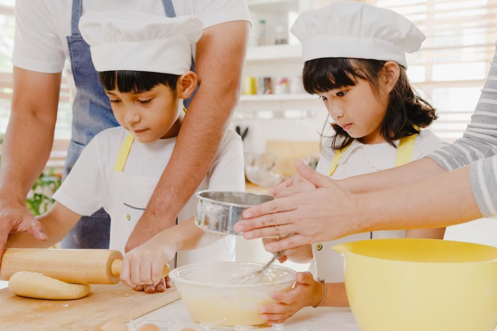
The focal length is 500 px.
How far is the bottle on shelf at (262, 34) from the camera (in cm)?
332.4
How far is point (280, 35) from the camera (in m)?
3.240
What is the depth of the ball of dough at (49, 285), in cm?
100.5
